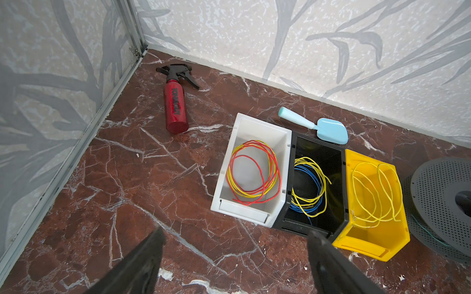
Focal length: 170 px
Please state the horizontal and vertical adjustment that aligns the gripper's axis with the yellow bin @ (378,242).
right 0.303m, down 0.233m
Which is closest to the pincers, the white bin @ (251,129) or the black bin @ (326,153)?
the white bin
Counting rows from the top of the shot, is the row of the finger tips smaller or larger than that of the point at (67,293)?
smaller
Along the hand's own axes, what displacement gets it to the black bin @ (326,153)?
right 0.207m, down 0.089m, forward 0.256m
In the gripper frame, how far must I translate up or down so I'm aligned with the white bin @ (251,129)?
down 0.040m
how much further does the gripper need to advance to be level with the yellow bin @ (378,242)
0.158m
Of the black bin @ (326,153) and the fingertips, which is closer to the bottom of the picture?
the fingertips
